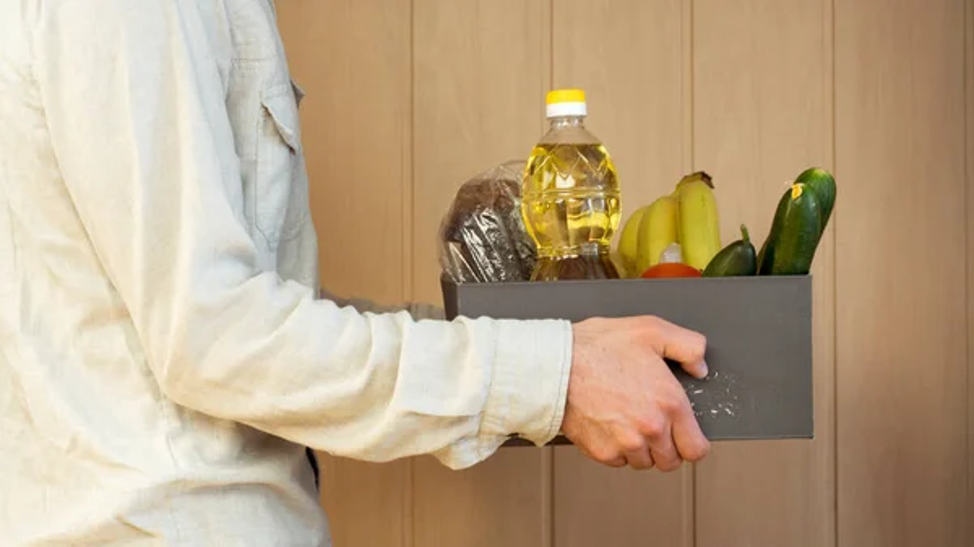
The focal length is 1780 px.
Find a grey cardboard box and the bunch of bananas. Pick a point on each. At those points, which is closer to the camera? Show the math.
Grey cardboard box: pixel (708, 309), depth ≈ 142.7 cm
Bunch of bananas: pixel (674, 228), depth ≈ 157.8 cm
Compare the depths: 142.7 < 157.8
Answer: grey cardboard box
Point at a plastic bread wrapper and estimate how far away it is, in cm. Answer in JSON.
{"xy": [487, 229], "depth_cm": 157.1}
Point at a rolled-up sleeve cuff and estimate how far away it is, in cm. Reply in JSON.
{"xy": [530, 380], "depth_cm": 135.4}
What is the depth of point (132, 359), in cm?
138.5
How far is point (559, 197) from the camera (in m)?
1.542
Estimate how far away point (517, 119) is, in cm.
206.6
